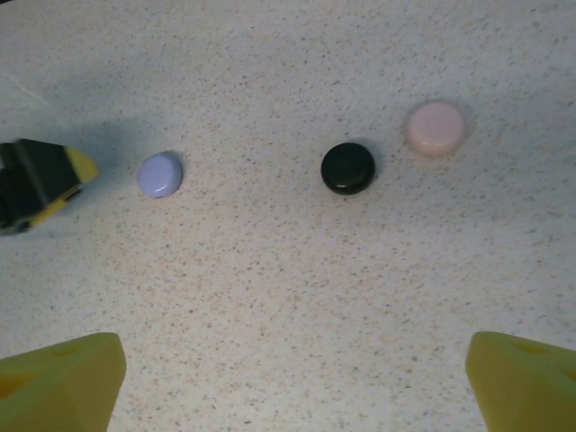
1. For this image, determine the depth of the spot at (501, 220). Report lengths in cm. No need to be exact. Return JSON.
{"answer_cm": 28}
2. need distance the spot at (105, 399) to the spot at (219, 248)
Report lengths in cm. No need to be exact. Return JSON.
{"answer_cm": 26}
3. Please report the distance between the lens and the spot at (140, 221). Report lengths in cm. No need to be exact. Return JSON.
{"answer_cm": 39}
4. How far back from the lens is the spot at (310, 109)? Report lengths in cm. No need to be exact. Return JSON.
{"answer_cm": 36}
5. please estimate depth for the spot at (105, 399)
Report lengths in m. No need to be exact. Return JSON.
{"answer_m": 0.09}
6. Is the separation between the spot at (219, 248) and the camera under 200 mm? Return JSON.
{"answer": false}
